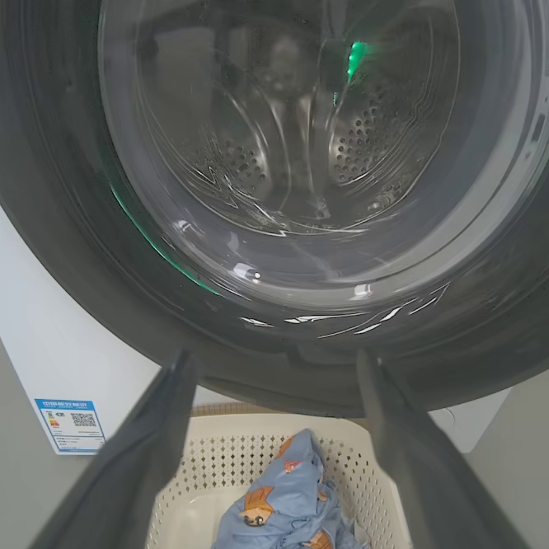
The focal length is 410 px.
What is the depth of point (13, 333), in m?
0.395
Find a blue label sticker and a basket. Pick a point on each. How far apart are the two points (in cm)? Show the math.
Blue label sticker: pixel (71, 419), depth ≈ 47.5 cm
Basket: pixel (232, 442), depth ≈ 48.3 cm
Difference across the image ≈ 19.2 cm
Depth difference = 48.3 - 47.5 = 0.8 cm
Distance = √(difference across the image² + depth difference²) = √(19.2² + 0.8²) = 19.2 cm
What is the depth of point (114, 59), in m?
0.276
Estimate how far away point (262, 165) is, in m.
0.361
